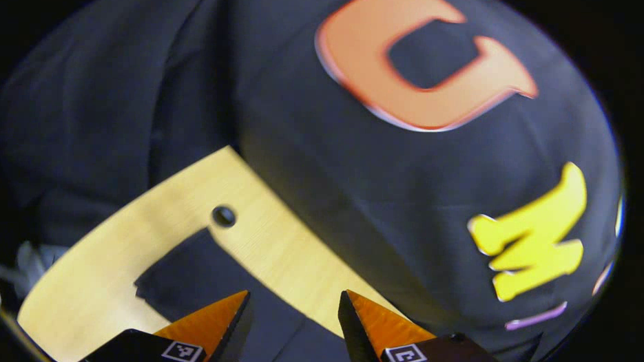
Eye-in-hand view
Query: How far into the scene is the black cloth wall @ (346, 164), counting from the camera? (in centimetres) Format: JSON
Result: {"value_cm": 37.8}
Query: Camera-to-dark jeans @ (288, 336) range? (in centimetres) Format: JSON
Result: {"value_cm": 33.7}
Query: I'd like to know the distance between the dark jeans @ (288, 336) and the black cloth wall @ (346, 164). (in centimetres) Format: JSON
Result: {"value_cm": 40.6}
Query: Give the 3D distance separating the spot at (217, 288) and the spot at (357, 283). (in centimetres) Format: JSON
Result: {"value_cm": 39.3}
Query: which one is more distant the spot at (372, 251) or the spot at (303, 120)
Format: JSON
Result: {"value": "spot at (372, 251)"}
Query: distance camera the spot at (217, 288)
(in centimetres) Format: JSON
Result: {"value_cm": 31.4}
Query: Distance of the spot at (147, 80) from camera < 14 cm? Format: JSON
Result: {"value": false}
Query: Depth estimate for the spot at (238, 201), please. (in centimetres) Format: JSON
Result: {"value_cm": 46.0}
